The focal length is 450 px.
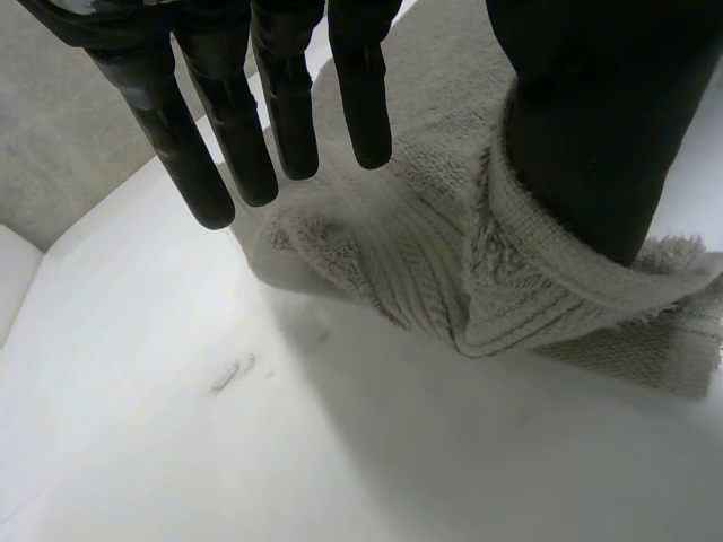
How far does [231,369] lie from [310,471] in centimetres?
7.6

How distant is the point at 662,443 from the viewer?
102 mm

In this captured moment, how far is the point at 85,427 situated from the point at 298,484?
0.545 ft

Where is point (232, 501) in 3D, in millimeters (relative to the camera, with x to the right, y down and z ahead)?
(-46, 80, 155)

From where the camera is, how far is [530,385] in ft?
0.414

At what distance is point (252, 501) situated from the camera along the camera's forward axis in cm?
15.0

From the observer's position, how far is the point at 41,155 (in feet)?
2.009

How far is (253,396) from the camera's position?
18.4 centimetres

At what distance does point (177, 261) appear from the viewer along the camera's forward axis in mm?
331

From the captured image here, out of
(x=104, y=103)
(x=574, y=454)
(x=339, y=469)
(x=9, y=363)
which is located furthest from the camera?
(x=104, y=103)

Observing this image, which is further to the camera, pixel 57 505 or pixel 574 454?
pixel 57 505

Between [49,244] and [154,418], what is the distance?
593 mm

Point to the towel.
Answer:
(430, 272)

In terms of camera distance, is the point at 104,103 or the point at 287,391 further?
the point at 104,103

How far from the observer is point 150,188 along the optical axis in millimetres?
544

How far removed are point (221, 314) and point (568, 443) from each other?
0.185m

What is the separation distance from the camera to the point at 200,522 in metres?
0.156

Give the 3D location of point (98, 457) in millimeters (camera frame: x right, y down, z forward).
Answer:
(-130, 91, 217)
